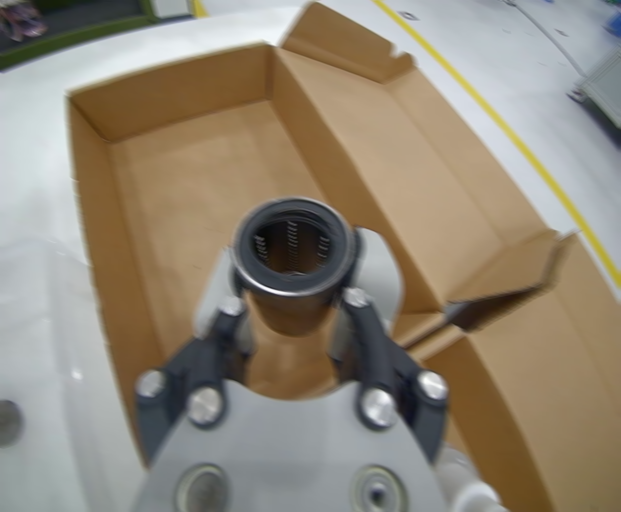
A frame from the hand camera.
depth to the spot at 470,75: 1492 millimetres
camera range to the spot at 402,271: 187 millimetres
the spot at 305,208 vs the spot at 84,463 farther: The spot at 84,463
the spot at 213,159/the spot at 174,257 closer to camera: The spot at 174,257
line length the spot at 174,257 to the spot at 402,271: 208 millimetres
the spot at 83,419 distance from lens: 175 millimetres
